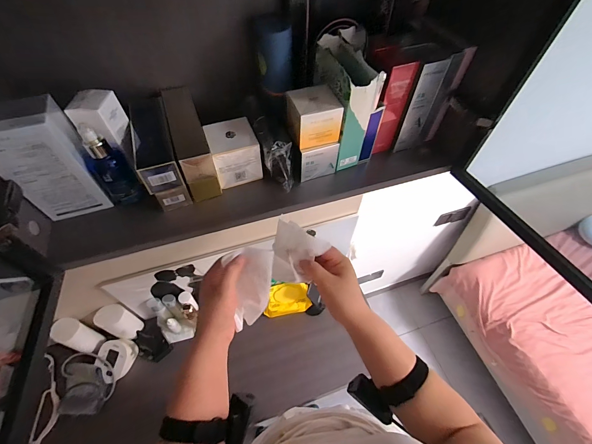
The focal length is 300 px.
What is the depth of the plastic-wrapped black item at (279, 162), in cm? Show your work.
Edges: (282, 141), (285, 190)
True size ≈ 8.1 cm
Apparent size = √((285 − 282)² + (190 − 141)²) = 49 px
Depth = focal length × true size ÷ apparent size = 300 × 8.1 ÷ 49 = 49.6 cm
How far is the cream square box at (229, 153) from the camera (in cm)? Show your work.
Edges: (224, 120), (244, 184)
True size ≈ 11.4 cm
Apparent size = √((244 − 224)² + (184 − 120)²) = 67 px
Depth = focal length × true size ÷ apparent size = 300 × 11.4 ÷ 67 = 51.0 cm
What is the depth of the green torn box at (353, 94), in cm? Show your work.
Edges: (326, 33), (358, 162)
True size ≈ 22.8 cm
Apparent size = √((358 − 326)² + (162 − 33)²) = 133 px
Depth = focal length × true size ÷ apparent size = 300 × 22.8 ÷ 133 = 51.4 cm
